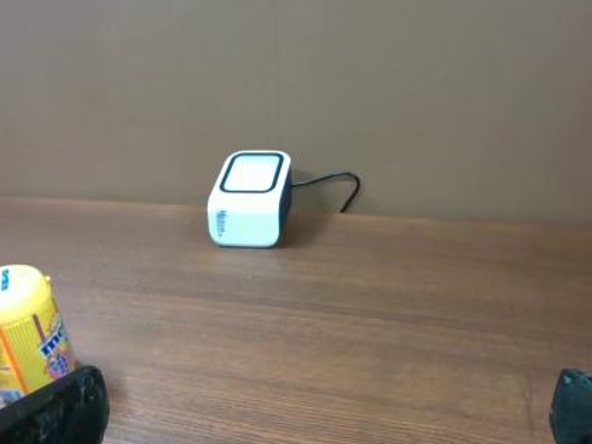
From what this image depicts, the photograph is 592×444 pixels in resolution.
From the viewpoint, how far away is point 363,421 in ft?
1.055

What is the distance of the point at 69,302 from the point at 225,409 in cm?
24.3

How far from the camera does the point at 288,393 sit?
0.353m

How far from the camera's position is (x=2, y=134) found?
77.7 cm

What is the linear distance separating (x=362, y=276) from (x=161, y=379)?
8.90 inches

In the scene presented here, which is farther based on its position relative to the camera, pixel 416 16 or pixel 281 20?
pixel 281 20

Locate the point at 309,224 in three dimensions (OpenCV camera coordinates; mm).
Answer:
(20, 3, 625)

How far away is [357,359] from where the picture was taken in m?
0.379

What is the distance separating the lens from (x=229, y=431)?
324mm

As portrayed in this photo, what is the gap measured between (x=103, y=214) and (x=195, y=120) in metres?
0.197

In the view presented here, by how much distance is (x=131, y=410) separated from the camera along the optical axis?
13.79 inches

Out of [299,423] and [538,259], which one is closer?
[299,423]

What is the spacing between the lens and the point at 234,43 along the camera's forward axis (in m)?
0.614

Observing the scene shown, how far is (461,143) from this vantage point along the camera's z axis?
0.587m

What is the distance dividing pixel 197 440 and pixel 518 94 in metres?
0.509

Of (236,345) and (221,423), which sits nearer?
(221,423)

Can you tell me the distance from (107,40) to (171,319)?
0.429 m

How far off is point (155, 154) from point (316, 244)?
308 millimetres

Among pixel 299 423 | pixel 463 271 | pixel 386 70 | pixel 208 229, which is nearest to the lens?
pixel 299 423

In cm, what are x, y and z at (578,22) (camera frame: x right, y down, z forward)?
(32.0, -22.7, 49.5)

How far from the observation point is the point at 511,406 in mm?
321

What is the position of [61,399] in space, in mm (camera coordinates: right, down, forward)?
(-41, 31, 83)

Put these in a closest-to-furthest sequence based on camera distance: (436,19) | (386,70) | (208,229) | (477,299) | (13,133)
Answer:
1. (477,299)
2. (436,19)
3. (386,70)
4. (208,229)
5. (13,133)
